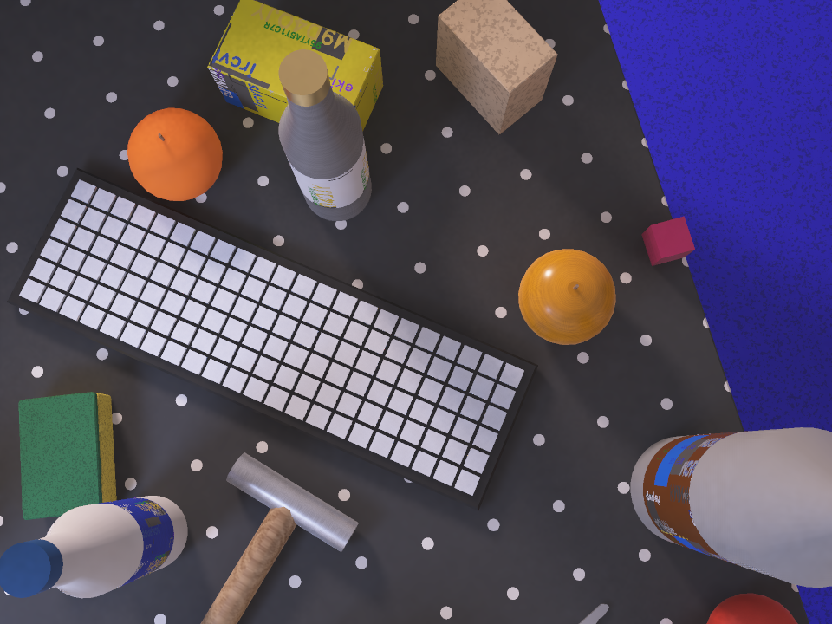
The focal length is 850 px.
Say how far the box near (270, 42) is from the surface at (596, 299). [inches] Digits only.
13.2
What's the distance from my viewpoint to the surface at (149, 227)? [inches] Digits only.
28.8
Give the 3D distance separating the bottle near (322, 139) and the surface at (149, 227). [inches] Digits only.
8.9
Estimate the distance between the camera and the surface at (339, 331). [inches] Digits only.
28.1
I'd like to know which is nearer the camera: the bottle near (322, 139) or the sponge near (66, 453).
bottle
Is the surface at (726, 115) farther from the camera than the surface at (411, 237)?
yes
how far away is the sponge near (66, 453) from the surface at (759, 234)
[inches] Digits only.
45.4
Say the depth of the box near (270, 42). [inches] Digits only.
27.5
